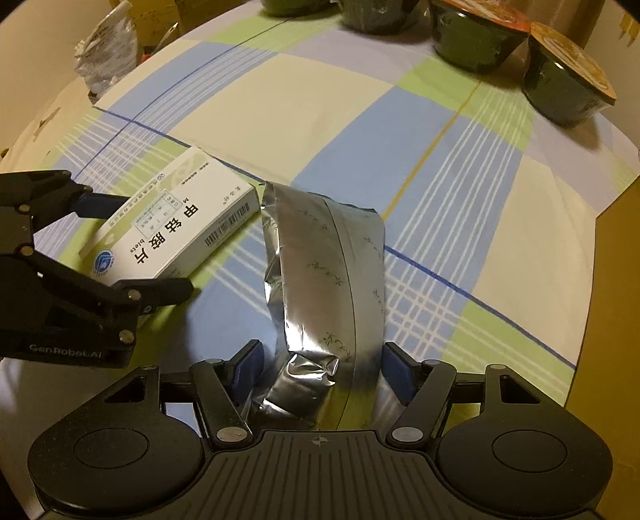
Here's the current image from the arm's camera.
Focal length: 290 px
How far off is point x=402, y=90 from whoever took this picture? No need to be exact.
10 in

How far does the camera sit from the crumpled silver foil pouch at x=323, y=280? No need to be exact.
5 in

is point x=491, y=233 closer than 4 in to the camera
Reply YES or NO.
NO

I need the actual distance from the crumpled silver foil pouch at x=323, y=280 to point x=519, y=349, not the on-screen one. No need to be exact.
6 in

